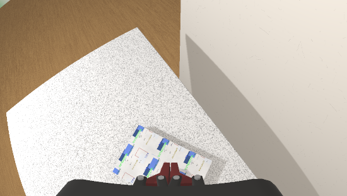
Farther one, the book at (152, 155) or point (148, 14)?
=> point (148, 14)
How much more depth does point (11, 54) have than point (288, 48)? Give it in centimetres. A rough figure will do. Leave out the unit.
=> 127
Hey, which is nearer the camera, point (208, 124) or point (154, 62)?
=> point (208, 124)
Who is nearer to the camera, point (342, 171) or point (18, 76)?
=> point (342, 171)
